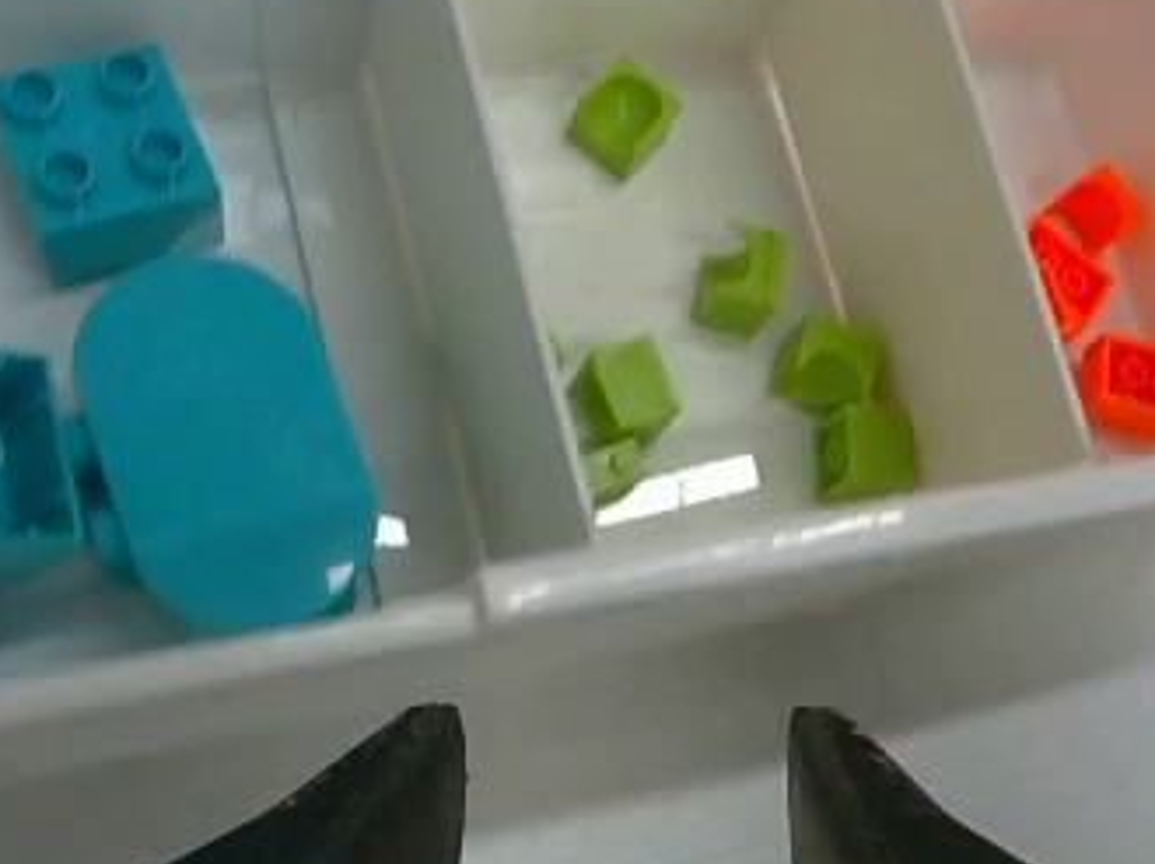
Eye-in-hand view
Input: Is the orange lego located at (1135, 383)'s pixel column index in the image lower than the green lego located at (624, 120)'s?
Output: No
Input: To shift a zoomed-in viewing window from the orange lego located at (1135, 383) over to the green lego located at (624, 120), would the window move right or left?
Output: Left
